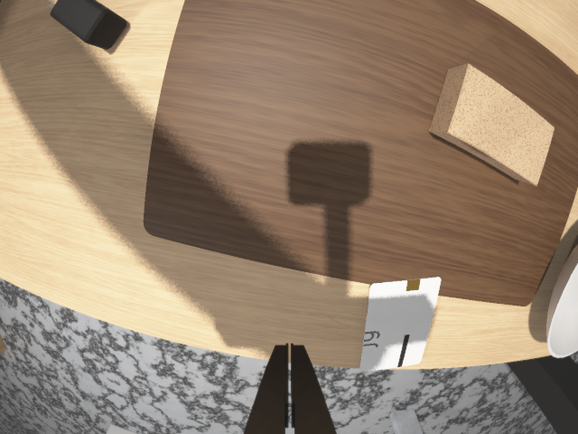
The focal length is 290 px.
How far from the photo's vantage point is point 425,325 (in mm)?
198

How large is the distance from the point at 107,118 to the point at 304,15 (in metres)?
0.136

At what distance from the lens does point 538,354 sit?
224 mm

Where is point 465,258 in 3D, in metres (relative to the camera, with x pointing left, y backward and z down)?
(-0.126, -0.182, 0.029)

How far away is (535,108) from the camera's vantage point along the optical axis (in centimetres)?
14.9

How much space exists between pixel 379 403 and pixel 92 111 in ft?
5.050

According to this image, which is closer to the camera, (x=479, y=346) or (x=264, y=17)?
(x=264, y=17)

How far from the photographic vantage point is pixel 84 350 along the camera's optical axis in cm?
112.2

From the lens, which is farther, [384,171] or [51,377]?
[51,377]

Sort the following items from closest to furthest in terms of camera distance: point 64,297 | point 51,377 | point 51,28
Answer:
point 51,28 < point 64,297 < point 51,377

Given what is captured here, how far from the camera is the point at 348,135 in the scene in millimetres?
159

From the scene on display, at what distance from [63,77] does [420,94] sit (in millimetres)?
236

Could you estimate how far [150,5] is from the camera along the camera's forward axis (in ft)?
0.445

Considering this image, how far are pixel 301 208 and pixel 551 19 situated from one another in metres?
0.255

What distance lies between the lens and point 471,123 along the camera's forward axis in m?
0.131

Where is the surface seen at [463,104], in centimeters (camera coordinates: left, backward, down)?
(-9.2, -12.9, -6.0)

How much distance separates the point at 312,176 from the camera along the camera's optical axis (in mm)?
166
